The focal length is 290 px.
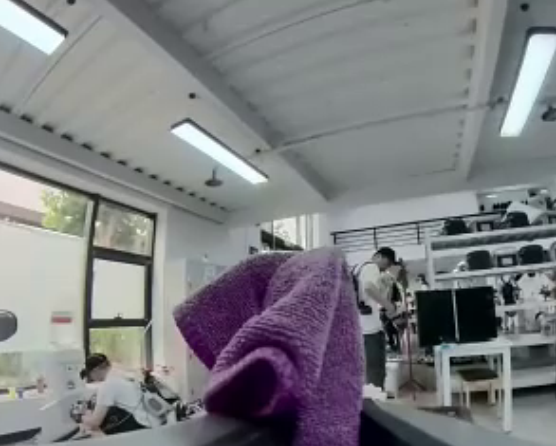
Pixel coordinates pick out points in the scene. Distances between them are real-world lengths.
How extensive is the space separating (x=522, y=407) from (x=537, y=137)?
301.8cm

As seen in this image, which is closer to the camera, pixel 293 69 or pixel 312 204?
pixel 293 69

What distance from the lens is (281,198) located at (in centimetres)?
456.2

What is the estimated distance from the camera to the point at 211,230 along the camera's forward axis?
484.5 cm

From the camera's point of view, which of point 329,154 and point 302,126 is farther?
point 329,154

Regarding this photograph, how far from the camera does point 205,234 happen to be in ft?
15.499

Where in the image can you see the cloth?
(287,405)

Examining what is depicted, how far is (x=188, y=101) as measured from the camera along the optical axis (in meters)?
2.492

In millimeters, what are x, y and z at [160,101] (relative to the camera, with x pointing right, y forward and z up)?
(-1048, 2470, 1070)

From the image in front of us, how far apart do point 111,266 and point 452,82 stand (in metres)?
4.226

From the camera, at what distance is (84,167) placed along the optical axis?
3054 mm

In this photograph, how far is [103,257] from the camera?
3451 millimetres

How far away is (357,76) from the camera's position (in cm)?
216.6

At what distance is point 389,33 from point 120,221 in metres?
3.737

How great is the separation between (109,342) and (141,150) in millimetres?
2346

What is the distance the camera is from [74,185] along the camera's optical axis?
3245 millimetres

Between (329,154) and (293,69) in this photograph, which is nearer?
(293,69)

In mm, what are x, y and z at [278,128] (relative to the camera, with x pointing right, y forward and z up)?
(-15, 2888, 954)
